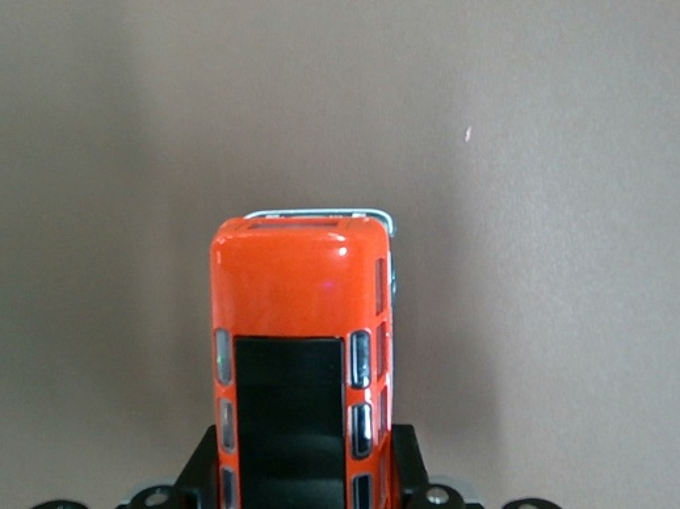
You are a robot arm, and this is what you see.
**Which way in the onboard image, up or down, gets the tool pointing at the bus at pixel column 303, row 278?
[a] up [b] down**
[a]

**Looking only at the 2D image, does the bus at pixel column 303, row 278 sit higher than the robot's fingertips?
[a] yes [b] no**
[a]

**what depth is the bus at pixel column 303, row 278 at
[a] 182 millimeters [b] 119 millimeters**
[b]

